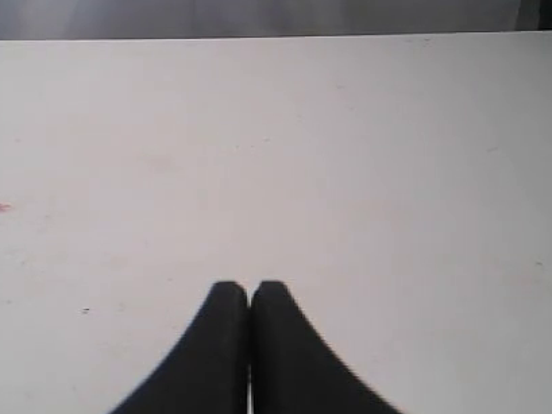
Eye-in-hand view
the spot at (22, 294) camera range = 38.1cm.
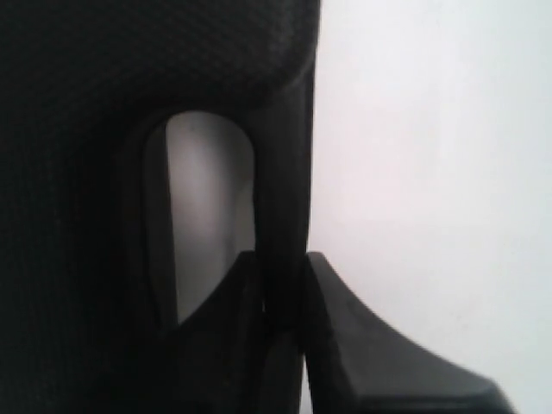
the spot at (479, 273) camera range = 15.4cm.
